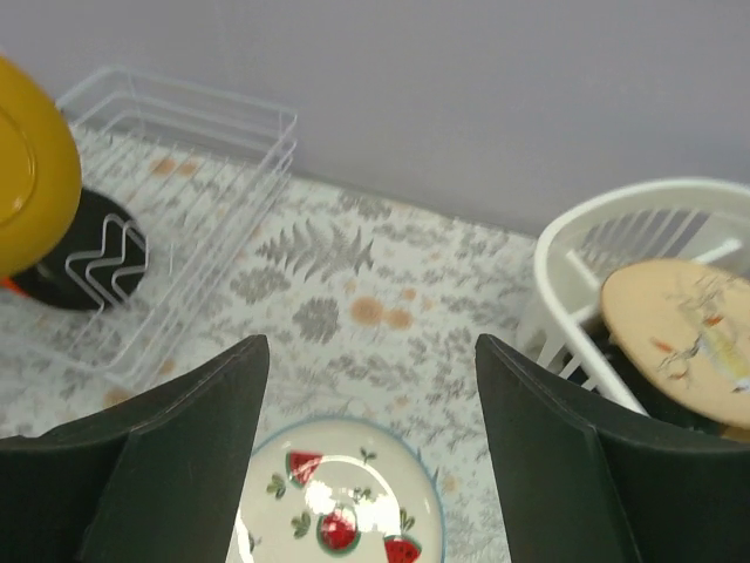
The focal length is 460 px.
**Question:** In gripper-forward terms, how far away is the white slotted basket near (563, 252) from the tips?
**Answer:** 0.245 metres.

**Question:** What is the lateral distance, with direction, from the gripper tips to the tan plate near (686, 341)?
**Answer:** 0.295 metres right.

**Question:** left or right of the jaws: the white slotted basket near (563, 252)
**Answer:** Right.

**Question:** What forward advance puts the fingertips level with the tan plate near (686, 341)?
**Answer:** 0.158 metres.

